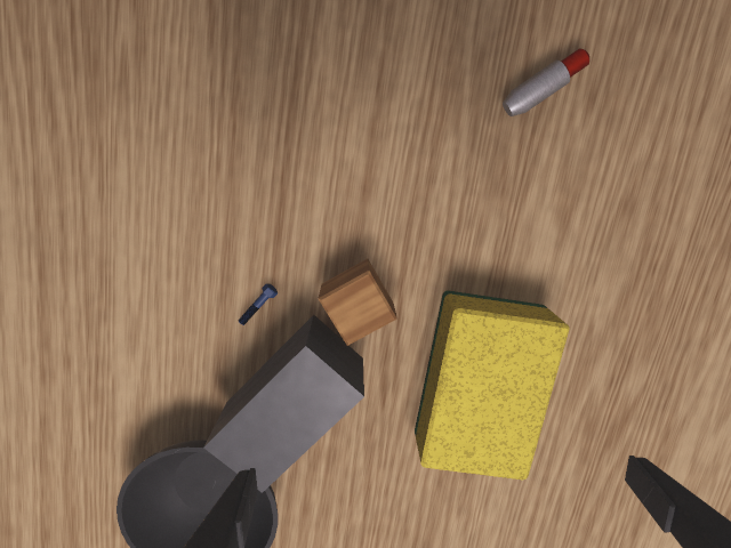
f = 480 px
Estimate depth: the sponge near (x=488, y=385). [inches]
Answer: around 10.3 in
Which is farther from the spot the photo was taken from, the point at (x=706, y=493) or the bolt near (x=258, y=303)?
Answer: the point at (x=706, y=493)
Compare the bowl near (x=183, y=499) with the block near (x=356, y=301): which one is closer to the camera?
Answer: the block
Tell me how far it is between the block near (x=356, y=301) and the sponge near (x=488, y=385). [inches]
Answer: around 3.3 in
Which has the larger depth value, the point at (x=411, y=273) or the plug near (x=545, y=82)?
Answer: the point at (x=411, y=273)
Please report the distance between the lens and the point at (x=418, y=257). [inches]
Answer: around 11.0 in
Out of the point at (x=682, y=317) and the point at (x=620, y=26), which is closer in?
Answer: the point at (x=620, y=26)
Give the depth of the point at (x=83, y=208) relative to the camera. [inches]
Answer: around 10.6 in
